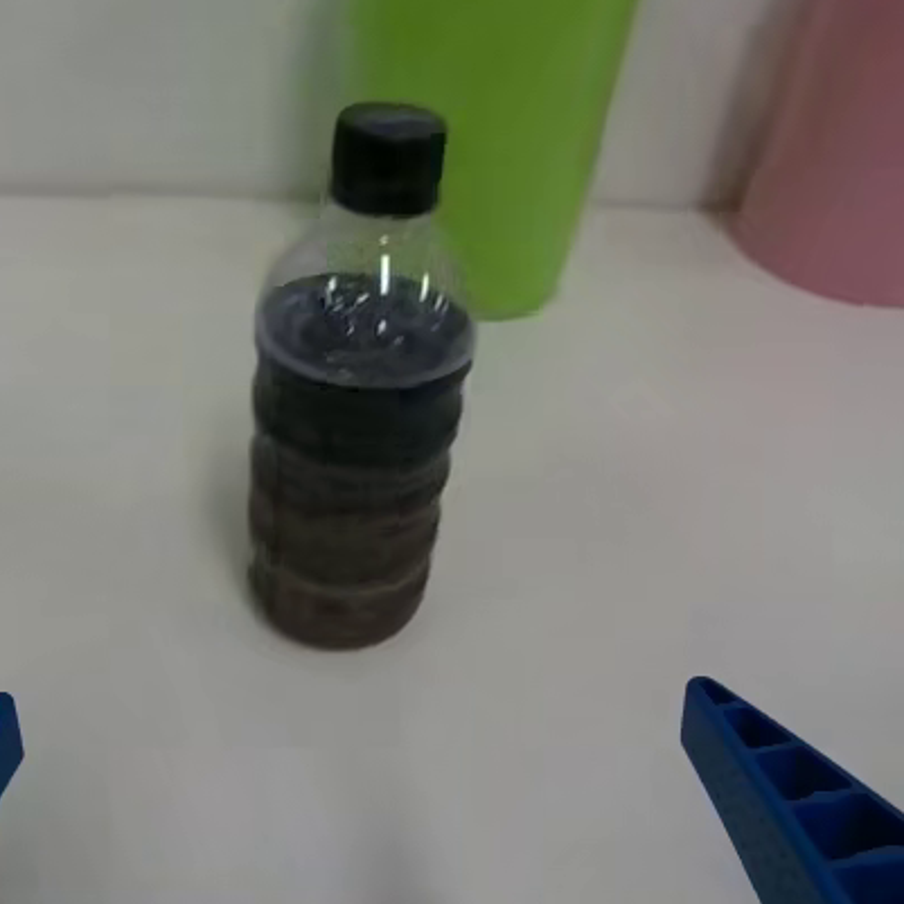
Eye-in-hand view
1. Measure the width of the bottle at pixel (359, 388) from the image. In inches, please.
2.5
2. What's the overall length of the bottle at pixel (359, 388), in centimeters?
18.0
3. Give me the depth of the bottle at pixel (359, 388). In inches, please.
9.8
